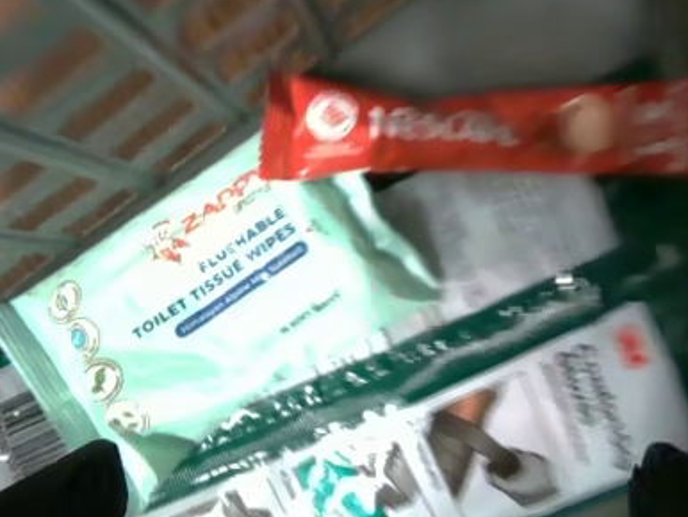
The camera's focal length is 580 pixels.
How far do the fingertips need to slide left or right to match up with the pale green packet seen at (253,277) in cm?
left 3.7 cm
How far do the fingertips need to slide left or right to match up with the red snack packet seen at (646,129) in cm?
right 8.9 cm
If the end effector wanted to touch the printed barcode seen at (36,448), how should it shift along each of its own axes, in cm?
left 11.8 cm / down 7.2 cm / forward 8.2 cm
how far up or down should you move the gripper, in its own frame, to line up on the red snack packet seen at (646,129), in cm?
up 3.1 cm
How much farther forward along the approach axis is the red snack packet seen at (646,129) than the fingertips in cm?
approx. 11.9 cm
